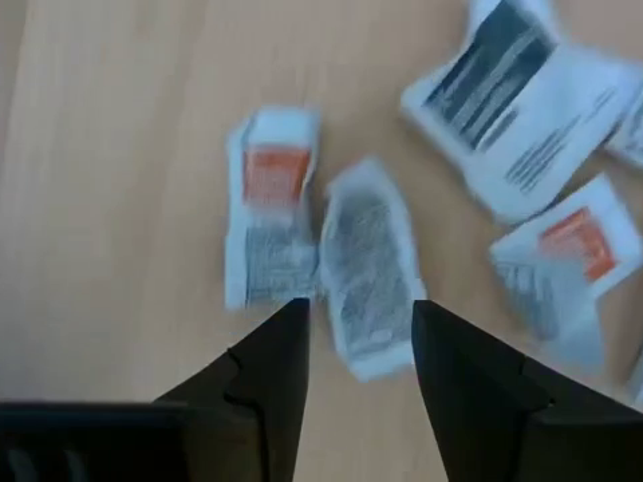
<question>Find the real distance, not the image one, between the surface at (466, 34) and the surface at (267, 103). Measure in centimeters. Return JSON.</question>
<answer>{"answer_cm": 5.7}</answer>
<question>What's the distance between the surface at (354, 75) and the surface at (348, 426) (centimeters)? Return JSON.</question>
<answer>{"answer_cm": 10.2}</answer>
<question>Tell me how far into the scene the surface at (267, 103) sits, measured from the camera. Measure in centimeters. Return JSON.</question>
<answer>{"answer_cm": 11.9}</answer>
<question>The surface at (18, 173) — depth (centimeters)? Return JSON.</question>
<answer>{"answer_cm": 11.9}</answer>
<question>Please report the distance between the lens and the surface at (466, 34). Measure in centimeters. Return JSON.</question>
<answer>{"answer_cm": 11.8}</answer>
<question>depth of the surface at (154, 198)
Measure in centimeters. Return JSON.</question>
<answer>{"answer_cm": 12.1}</answer>
